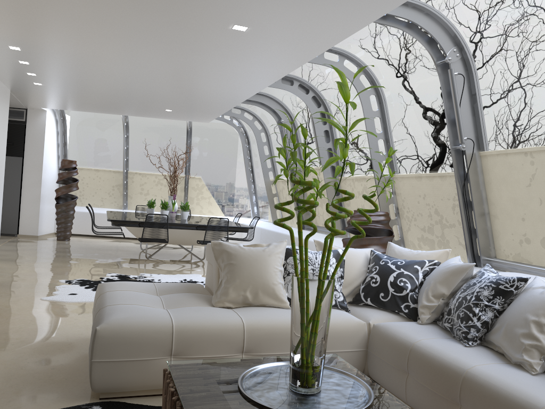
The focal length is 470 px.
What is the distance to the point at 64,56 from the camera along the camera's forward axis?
603cm

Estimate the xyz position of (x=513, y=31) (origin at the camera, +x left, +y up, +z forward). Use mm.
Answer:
(-2118, 1523, 4150)

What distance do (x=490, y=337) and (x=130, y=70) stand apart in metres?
5.59

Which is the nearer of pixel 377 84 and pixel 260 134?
pixel 377 84

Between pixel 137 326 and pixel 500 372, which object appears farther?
pixel 137 326

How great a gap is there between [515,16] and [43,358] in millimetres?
4673

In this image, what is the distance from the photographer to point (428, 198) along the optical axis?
18.9 feet

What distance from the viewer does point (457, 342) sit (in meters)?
2.92

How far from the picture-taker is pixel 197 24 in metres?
4.53

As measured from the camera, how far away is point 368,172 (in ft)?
23.1

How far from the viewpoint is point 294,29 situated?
4.47 metres

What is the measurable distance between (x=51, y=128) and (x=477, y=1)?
979 centimetres

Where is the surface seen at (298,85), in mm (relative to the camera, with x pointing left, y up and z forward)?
(-426, 1924, 7633)

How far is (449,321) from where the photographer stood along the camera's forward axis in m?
3.11

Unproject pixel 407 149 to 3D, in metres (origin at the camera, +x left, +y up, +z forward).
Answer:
(-1.73, 0.70, 6.01)

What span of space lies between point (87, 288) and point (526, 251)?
16.1ft

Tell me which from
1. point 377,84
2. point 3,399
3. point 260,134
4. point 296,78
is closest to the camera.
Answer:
point 3,399

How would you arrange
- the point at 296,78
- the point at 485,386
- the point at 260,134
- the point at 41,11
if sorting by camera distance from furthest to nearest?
the point at 260,134, the point at 296,78, the point at 41,11, the point at 485,386

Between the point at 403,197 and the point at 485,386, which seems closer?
the point at 485,386

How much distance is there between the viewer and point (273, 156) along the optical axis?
2322 mm

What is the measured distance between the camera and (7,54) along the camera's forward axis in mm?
6157

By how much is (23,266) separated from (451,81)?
250 inches

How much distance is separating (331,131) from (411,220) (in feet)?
7.49
